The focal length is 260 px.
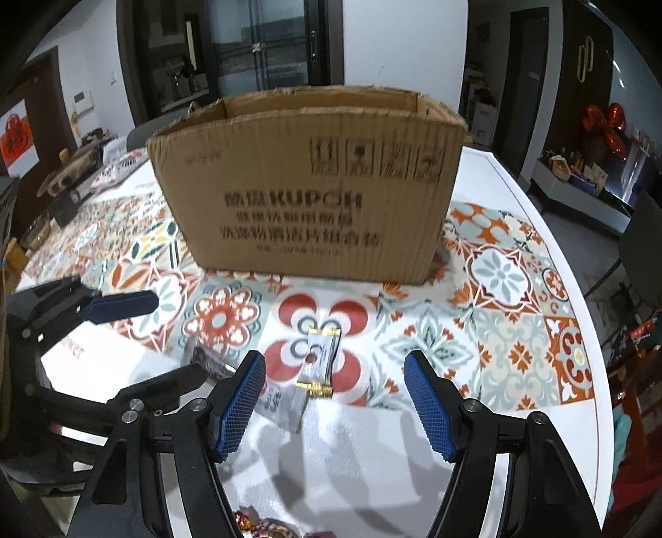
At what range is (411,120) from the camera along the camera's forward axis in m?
0.12

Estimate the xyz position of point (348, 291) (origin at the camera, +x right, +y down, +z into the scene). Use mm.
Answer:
(13, 6, 231)

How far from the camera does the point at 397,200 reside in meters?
0.16

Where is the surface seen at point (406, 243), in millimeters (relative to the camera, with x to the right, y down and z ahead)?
(55, -32, 190)

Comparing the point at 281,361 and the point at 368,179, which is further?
the point at 281,361

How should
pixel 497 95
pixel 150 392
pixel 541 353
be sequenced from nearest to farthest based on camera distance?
1. pixel 150 392
2. pixel 541 353
3. pixel 497 95

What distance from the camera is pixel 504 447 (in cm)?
6.0

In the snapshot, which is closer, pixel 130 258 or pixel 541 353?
pixel 541 353

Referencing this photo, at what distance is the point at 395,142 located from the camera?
0.13 m

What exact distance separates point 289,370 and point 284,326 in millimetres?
39

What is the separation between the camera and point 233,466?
0.14m

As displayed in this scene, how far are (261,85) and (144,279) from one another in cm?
146.9

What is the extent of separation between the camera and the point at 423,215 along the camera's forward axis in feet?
0.55

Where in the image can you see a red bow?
[604, 128]

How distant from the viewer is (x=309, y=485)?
0.13 metres

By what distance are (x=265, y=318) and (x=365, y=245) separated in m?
0.10

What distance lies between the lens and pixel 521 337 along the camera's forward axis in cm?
19.0

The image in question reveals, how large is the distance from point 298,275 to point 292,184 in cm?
10.2
